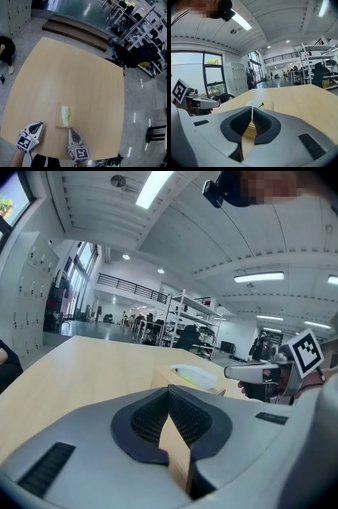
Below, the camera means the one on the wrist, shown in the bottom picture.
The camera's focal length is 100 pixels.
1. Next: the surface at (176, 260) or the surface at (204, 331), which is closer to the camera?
the surface at (176, 260)
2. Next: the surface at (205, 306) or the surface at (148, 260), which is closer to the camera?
the surface at (148, 260)
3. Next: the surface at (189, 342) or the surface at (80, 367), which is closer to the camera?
the surface at (80, 367)
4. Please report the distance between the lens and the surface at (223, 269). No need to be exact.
about 2.0 m
